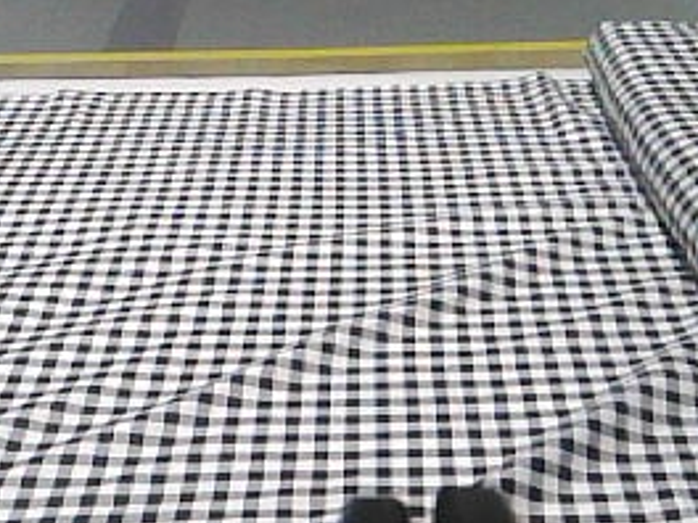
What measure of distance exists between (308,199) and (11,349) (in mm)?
325

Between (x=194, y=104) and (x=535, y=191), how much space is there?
0.429 metres

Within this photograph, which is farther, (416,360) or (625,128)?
(625,128)

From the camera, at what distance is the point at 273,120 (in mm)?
1388

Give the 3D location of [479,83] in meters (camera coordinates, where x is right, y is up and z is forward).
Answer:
(0.147, 0.200, 1.460)

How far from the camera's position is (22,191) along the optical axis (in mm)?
1253

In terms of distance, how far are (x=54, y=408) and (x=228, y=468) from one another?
151 mm

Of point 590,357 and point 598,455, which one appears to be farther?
point 590,357

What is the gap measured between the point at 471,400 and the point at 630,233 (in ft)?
0.934

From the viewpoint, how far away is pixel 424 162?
1.277 m

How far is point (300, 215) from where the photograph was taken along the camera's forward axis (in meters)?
1.184

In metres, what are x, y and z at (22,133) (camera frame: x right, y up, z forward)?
(-0.338, 0.133, 1.385)

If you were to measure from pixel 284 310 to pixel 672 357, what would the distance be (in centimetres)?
30.3

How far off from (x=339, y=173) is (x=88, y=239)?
249 mm

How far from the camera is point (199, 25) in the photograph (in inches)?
131.65

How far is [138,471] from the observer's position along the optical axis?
86.1cm

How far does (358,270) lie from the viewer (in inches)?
42.73

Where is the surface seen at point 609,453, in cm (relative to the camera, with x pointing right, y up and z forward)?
(17.1, -12.6, 85.1)

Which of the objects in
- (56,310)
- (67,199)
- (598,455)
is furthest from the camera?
(67,199)

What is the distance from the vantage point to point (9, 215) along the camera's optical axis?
3.977 feet

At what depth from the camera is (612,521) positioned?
793 mm

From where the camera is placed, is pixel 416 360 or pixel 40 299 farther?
pixel 40 299

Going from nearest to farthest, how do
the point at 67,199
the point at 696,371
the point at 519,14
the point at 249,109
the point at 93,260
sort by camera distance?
the point at 696,371
the point at 93,260
the point at 67,199
the point at 249,109
the point at 519,14
